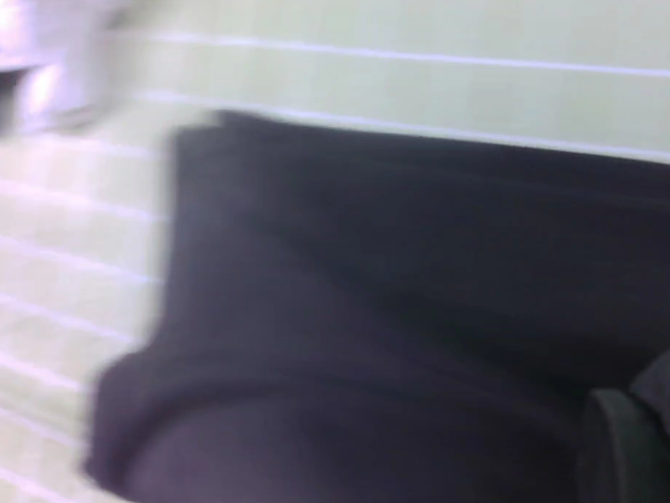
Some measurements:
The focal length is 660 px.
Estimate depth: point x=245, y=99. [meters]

Somewhere near 0.407 meters.

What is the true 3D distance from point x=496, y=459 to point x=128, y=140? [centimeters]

It's about 30.2 centimeters.

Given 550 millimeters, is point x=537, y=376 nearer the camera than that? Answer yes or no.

yes

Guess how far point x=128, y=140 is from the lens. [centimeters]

Roughly 44.4 centimeters.

